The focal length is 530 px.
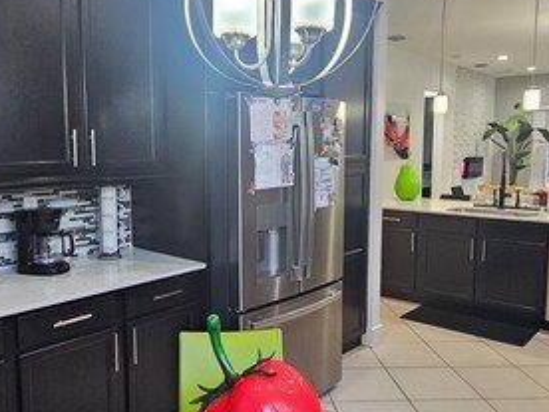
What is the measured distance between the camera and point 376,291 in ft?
12.6

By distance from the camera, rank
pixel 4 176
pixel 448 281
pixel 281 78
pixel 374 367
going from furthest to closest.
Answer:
1. pixel 448 281
2. pixel 374 367
3. pixel 4 176
4. pixel 281 78

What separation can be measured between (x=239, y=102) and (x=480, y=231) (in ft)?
8.97

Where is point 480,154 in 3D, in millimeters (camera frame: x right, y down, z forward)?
(3741, -954, 10088)

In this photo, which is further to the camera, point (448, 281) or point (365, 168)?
point (448, 281)

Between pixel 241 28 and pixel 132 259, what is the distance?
1.74 meters

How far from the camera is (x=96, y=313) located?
7.00 feet

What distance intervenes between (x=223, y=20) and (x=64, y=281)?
1506 mm

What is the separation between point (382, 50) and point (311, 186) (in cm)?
141

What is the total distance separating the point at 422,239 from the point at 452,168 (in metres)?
4.99

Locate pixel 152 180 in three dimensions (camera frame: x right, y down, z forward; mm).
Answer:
(-643, -134, 2702)

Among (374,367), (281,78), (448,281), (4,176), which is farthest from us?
(448,281)

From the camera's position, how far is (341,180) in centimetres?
299

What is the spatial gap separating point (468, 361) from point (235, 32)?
311cm

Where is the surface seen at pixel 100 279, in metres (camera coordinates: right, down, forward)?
(-0.76, 0.32, 2.25)

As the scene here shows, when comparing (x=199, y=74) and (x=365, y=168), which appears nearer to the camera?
(x=199, y=74)

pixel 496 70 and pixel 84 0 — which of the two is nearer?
pixel 84 0

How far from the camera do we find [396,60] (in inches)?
294

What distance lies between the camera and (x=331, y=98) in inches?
124

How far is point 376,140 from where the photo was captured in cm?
362

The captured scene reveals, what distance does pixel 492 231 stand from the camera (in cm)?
432

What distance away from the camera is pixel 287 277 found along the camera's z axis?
2.71 meters

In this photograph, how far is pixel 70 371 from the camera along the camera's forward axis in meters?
2.06
